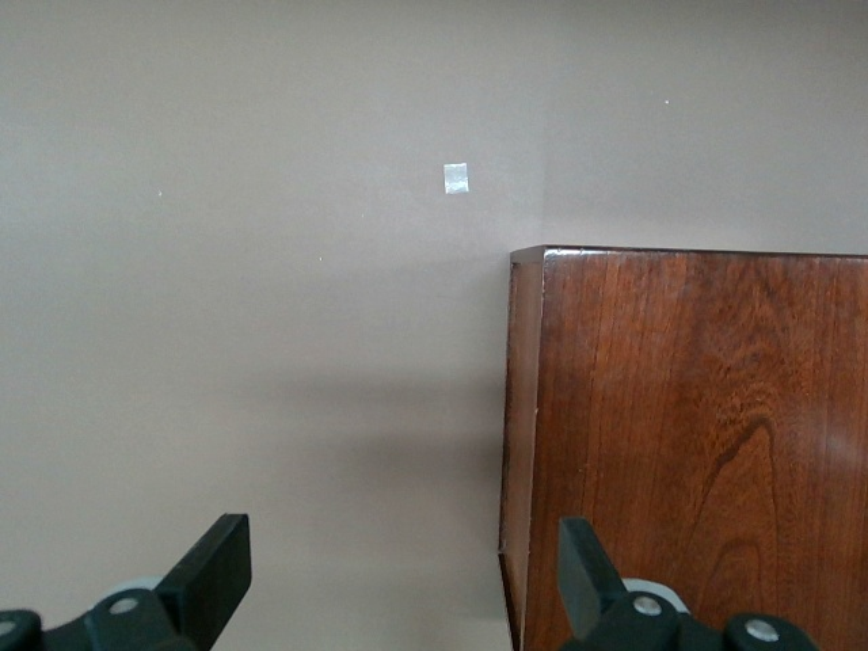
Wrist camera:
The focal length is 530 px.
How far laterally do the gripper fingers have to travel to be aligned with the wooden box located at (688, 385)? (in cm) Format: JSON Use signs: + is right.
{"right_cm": 18.2}
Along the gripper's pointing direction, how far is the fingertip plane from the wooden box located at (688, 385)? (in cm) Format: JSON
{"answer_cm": 19.8}
